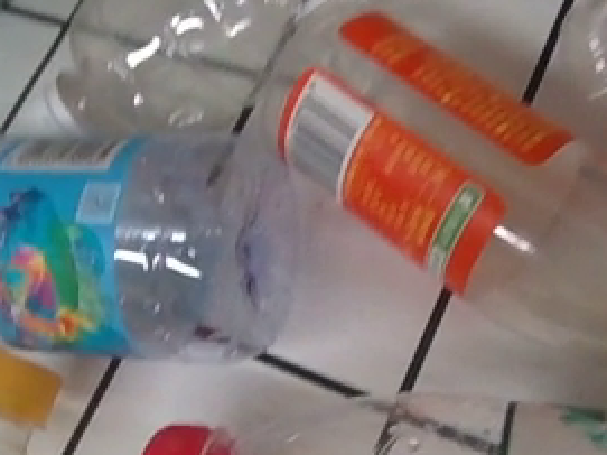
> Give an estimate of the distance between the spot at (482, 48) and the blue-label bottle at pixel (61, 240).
~7 inches
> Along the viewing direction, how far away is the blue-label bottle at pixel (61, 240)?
That's 10 inches.
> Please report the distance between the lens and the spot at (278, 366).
Roughly 12 inches.
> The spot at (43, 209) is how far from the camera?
About 10 inches.
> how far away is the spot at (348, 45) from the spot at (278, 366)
Just about 4 inches.
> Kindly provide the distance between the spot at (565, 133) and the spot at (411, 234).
Estimated: 2 inches.
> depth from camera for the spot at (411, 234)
Its depth is about 10 inches.
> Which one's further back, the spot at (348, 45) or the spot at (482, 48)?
The spot at (482, 48) is the farther one.
